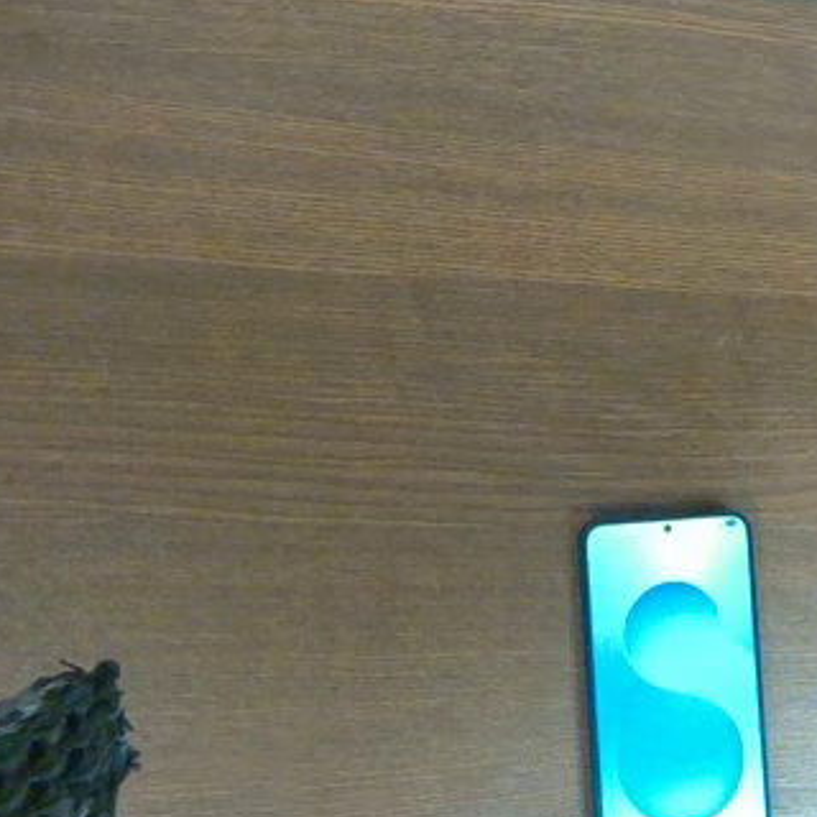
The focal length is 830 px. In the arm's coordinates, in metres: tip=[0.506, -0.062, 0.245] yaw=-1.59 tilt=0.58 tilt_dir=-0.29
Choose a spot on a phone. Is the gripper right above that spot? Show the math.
Phone: pixel (680, 746)
Going straight down, the gripper lands at: (410, 577)
Gap right in the image ≈ 0.114 m
Gap up in the image ≈ -0.071 m
Image right, in the arm's axes = (cos(yaw), sin(yaw)) = (cos(-1.59), sin(-1.59)) = (-0.019, -1.000)
Image up, in the arm's axes = (-sin(yaw), cos(yaw)) = (1.000, -0.019)
Move = gap right × image right + gap up × image up = 0.114 × (-0.019, -1.000) + (-0.071) × (1.000, -0.019) = (-0.073, -0.113) m
Goal = tip + move = (0.506, -0.062) + (-0.073, -0.113) = (0.433, -0.175) m
Distance to move = √((-0.073)² + (-0.113)²) = 0.135 m
Lined up (within 0.02 m)? 0.135 ≥ 0.02, so no
